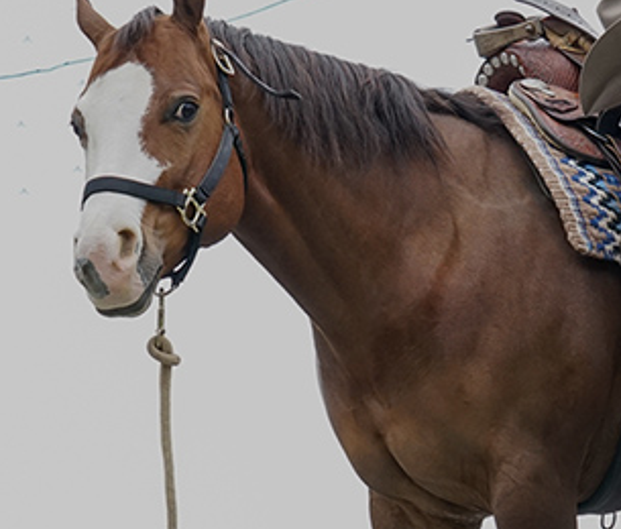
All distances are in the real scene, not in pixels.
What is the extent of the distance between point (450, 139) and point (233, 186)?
0.81 metres

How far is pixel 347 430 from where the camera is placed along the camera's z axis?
4.89 meters

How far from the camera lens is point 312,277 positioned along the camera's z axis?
15.8 ft

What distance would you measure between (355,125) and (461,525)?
123cm

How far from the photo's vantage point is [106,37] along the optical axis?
471 centimetres

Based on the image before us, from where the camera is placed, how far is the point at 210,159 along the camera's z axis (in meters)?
4.59

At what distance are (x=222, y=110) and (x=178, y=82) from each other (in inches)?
7.1

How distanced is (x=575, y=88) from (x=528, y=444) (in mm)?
1546

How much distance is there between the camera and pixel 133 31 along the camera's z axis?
15.2 ft

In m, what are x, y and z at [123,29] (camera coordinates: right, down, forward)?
(-0.51, -0.65, 4.66)

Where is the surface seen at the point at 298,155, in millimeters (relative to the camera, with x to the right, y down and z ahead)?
(-34, -314, 4850)

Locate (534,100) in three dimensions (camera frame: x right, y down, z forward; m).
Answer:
(0.71, -0.52, 5.33)

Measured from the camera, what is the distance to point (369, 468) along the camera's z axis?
4.84m

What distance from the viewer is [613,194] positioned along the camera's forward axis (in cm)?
498

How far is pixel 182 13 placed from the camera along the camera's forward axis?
4.76m

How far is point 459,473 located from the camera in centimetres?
465

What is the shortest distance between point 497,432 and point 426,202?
0.73m

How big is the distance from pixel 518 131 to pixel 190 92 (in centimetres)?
111
